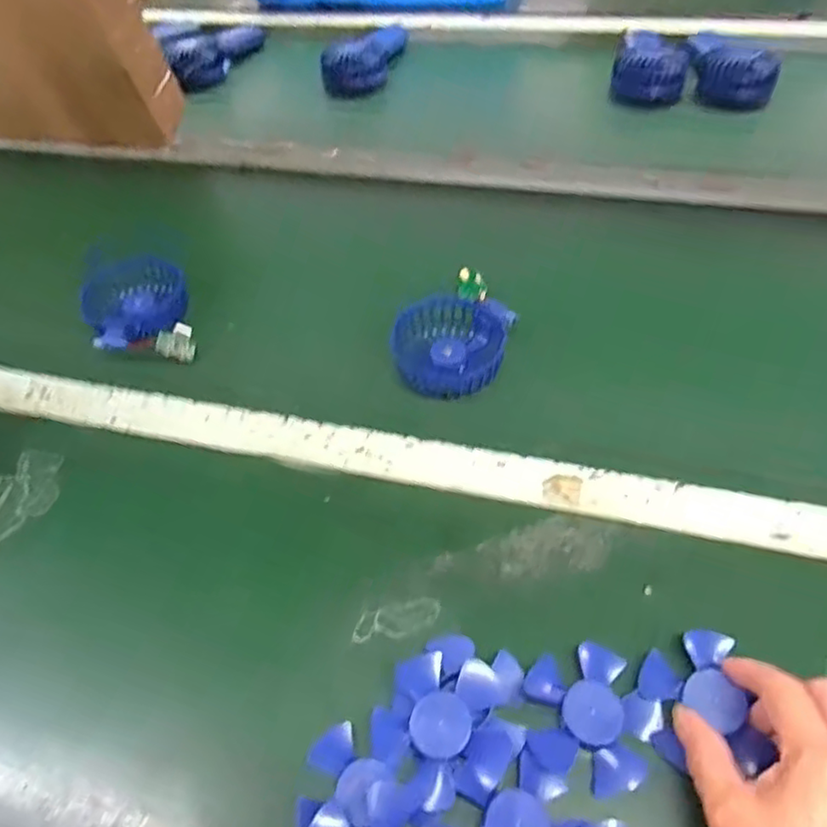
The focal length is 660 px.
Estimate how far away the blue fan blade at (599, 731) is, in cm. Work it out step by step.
Edge pixels: (594, 643), (595, 797)
Physical span ~ 8.2 cm
Span in pixels = sqrt((595 - 594)**2 + (797 - 643)**2) = 154 px
Distance = focal length * physical span / span in pixels = 660 * 8.2 / 154 = 35.1 cm
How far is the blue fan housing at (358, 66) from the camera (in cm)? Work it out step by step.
Edge pixels: (320, 66), (407, 40)
Physical span ~ 12.8 cm
Span in pixels = sqrt((407 - 320)**2 + (66 - 40)**2) = 91 px
Distance = focal length * physical span / span in pixels = 660 * 12.8 / 91 = 92.8 cm
